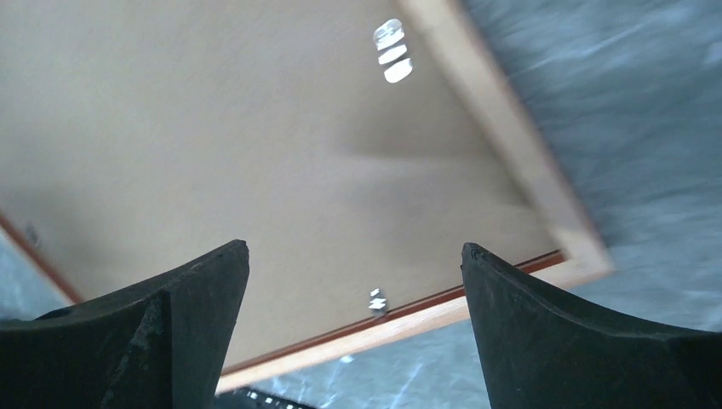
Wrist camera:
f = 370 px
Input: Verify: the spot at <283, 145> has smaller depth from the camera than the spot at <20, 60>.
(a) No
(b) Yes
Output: b
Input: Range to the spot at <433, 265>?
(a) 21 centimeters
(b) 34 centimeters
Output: a
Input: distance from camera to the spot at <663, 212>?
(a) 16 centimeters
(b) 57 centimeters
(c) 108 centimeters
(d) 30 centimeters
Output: a
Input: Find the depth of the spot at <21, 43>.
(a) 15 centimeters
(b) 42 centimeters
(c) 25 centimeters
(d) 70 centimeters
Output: c
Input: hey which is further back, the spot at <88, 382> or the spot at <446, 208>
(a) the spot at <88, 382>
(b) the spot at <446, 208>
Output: b
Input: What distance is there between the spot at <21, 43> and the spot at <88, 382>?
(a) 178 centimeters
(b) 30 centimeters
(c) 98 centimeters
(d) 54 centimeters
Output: b
